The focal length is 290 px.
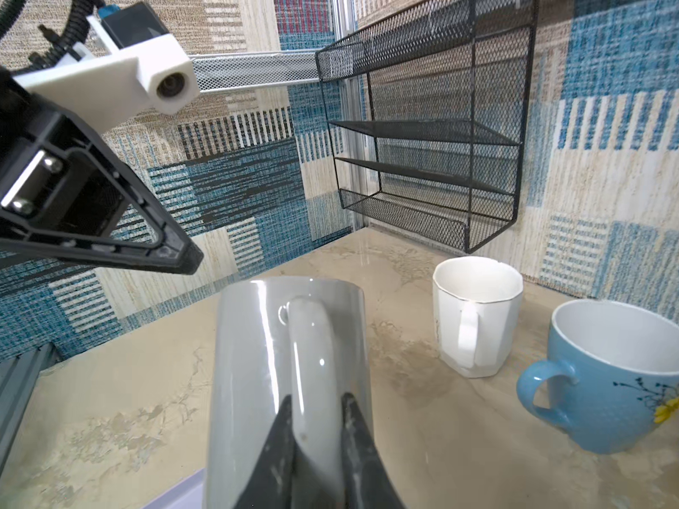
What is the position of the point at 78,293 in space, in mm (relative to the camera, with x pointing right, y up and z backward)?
(-496, -69, -504)

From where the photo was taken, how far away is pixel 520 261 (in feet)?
1.74

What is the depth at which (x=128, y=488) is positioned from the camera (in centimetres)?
27.5

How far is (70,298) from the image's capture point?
50.0 centimetres

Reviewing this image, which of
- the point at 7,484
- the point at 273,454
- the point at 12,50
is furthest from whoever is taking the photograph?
the point at 12,50

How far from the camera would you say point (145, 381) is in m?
0.40

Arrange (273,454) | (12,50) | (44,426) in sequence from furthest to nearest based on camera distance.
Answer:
(12,50)
(44,426)
(273,454)

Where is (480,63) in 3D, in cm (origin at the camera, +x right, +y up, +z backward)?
(22.4, 28.8, -48.0)

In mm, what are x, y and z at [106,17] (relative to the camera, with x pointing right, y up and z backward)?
(-143, 135, -162)

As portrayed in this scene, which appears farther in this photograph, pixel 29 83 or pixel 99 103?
pixel 99 103

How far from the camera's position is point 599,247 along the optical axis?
0.44 metres

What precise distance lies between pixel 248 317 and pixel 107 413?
0.41 meters

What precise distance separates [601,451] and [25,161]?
1.466ft

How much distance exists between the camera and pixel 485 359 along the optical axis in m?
0.32

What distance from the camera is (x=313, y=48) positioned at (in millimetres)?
640

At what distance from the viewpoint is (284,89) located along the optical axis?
2.061 feet

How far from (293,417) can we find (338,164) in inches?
28.38

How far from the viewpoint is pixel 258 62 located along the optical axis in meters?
0.56

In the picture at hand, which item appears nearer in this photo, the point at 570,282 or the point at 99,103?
the point at 99,103

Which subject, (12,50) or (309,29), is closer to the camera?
(12,50)

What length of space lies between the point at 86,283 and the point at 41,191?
0.51 meters

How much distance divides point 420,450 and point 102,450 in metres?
0.35

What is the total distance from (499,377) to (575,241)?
0.25 meters
